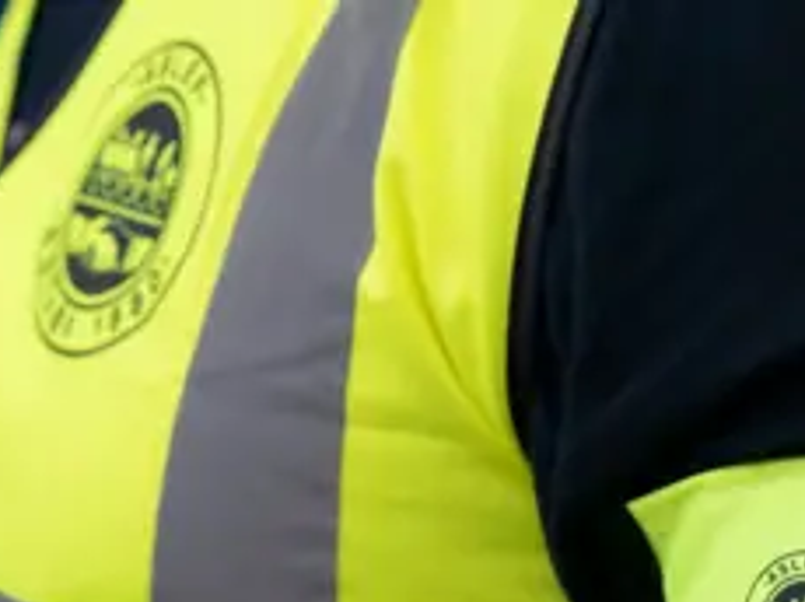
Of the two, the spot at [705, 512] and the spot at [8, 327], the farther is the spot at [8, 327].
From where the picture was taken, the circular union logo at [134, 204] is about 97.0 cm away.
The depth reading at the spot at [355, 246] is 89.5 cm.
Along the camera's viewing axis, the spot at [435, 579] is 89.9 cm out.
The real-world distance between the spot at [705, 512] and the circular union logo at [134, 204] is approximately 23.7 cm.
